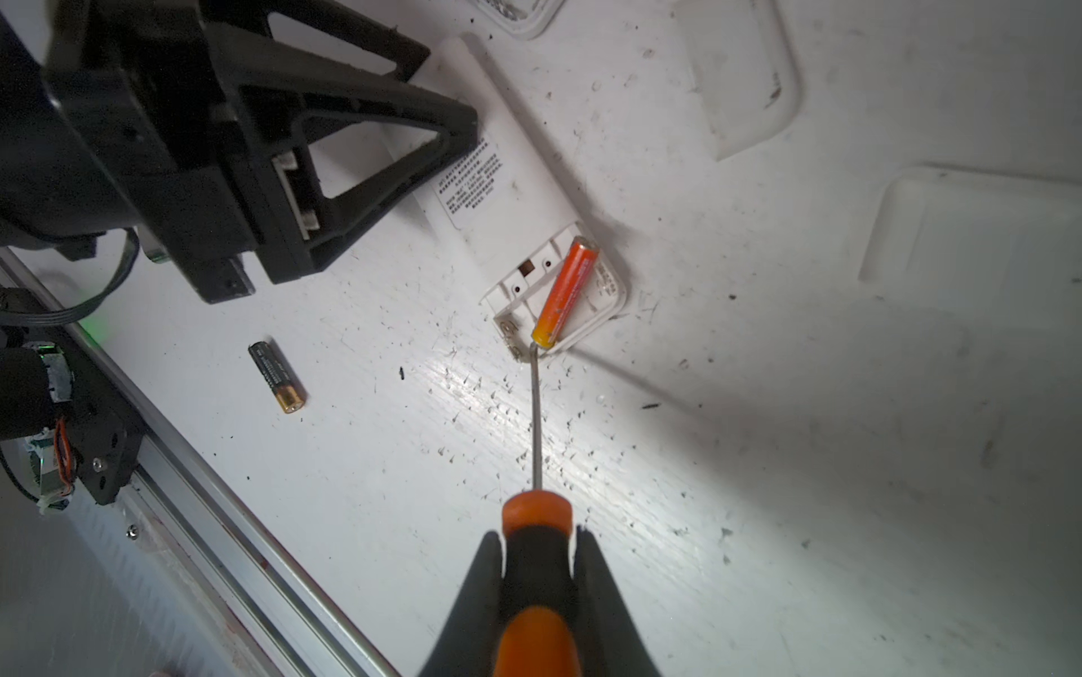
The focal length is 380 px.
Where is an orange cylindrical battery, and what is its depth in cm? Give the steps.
Position in the image: (584, 252)
Edges: (542, 347), (589, 240)
Apparent size = √((589 − 542)² + (347 − 240)²) = 117 px
Physical size ≈ 4.2 cm
Distance = focal length × physical size / apparent size = 380 × 4.2 / 117 = 13.6 cm
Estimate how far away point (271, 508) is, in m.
0.228
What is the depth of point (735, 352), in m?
0.137
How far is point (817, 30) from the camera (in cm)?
12.5
